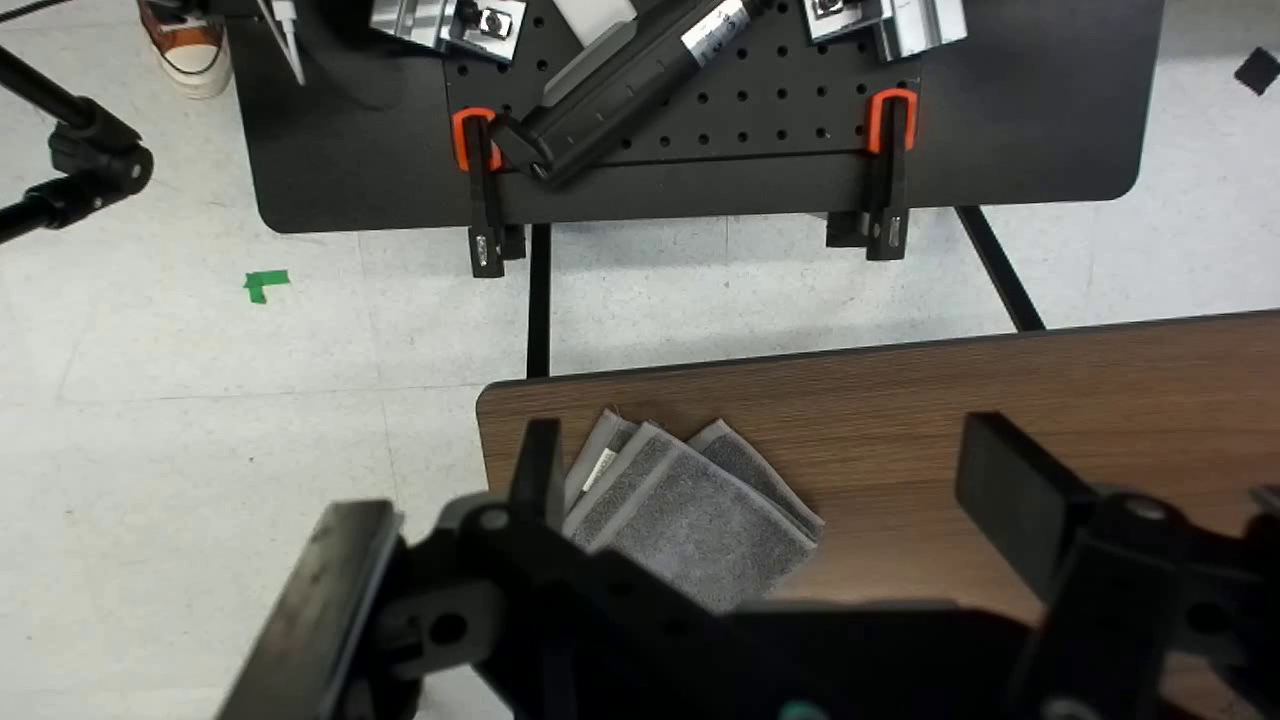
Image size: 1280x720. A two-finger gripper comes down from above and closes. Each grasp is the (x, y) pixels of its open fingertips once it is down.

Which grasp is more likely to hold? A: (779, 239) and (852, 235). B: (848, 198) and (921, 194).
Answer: B

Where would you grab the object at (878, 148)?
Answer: [[853, 178], [914, 173]]

